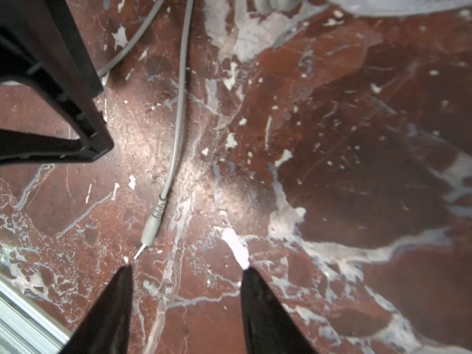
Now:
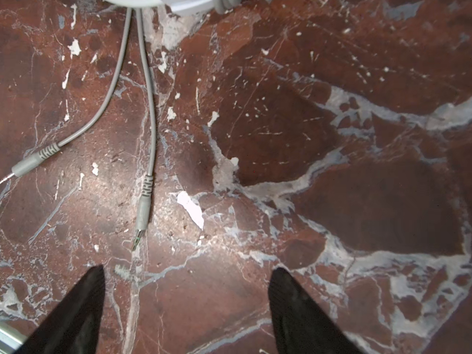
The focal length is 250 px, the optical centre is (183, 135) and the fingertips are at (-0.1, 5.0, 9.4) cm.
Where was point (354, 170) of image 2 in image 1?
[456, 257]
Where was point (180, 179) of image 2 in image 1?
[228, 216]
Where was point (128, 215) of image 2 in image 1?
[163, 237]
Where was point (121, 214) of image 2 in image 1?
[156, 234]
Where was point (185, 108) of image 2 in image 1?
[250, 138]
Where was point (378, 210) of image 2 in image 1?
out of view
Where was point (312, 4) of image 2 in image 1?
[468, 33]
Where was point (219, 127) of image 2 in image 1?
[290, 169]
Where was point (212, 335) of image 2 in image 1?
out of view
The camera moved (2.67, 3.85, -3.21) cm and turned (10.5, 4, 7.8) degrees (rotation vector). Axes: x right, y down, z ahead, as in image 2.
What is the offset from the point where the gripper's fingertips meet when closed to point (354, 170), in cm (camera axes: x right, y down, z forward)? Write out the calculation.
In image 1: (456, 257)
Lens distortion: small
Corrected for the turn = (456, 257) rotated by (-10.5, -4, -7.8) degrees = (460, 267)
Parallax in x = 460 − 354 = 106 px
Pixels from centre = 460 − 183 = 277 px
Depth = (focal length × move right − pixels from centre × move ahead) / parallax = (250 × 2.67 − 277 × (-3.21)) / 106 = (667.5 − (-889.17)) / 106 = 1556.67 / 106 = 14.7 cm
Right of the camera ≈ 10.1 cm
Down from the camera ≈ 1.9 cm
From the fingertips = (right, down, depth) − fingertips = (10.1, 1.9, 14.7) − (-0.1, 5.0, 9.4) = (10.2, -3.1, 5.3) cm
Between the fingers? no
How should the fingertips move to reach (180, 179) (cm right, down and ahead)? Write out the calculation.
In image 1: (228, 216)
Lens distortion: small
Corrected for the turn = (228, 216) rotated by (-10.5, -4, -7.8) degrees = (227, 263)
Parallax in y = 263 − 179 = 84 px
Pixels from centre = 263 − 135 = 128 px
Depth = (focal length × move down − pixels from centre × move ahead) / parallax = (250 × 3.85 − 128 × (-3.21)) / 84 = (962.5 − (-410.88)) / 84 = 1373.38 / 84 = 16.3 cm
Right of the camera ≈ -0.2 cm
Down from the camera ≈ 2.7 cm
From the fingertips = (right, down, depth) − fingertips = (-0.2, 2.7, 16.3) − (-0.1, 5.0, 9.4) = (-0.1, -2.3, 6.9) cm
Between the fingers? no
